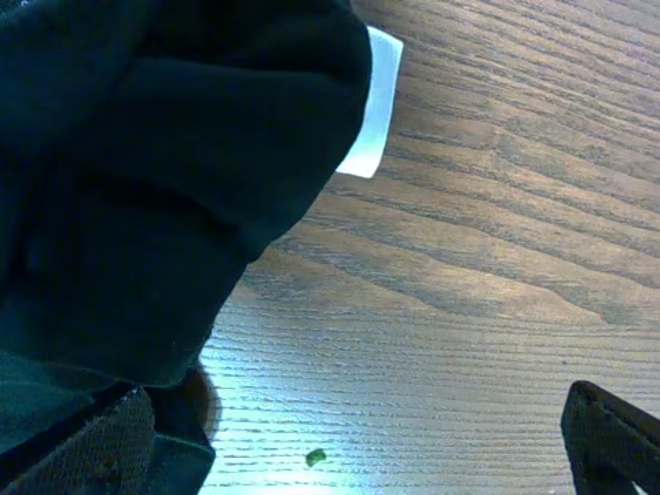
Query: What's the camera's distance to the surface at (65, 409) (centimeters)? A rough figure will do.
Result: 13 centimeters
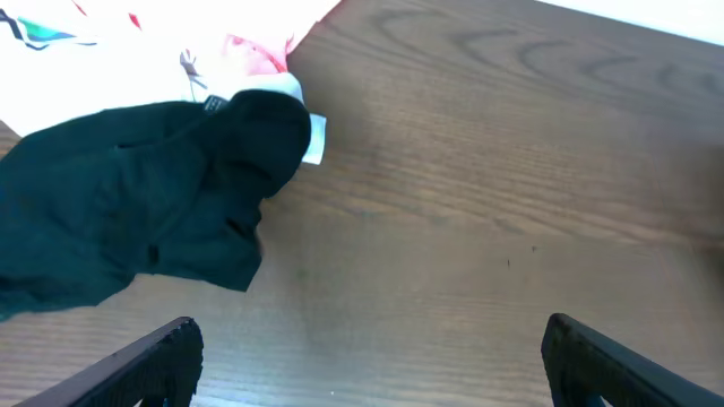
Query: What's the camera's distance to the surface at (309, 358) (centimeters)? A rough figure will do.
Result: 34 centimeters
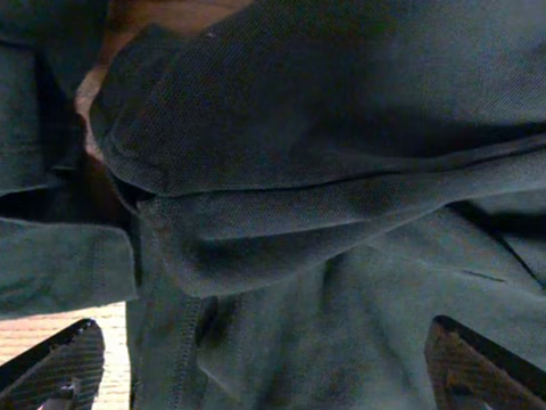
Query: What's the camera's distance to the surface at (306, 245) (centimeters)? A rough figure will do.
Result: 13 centimeters
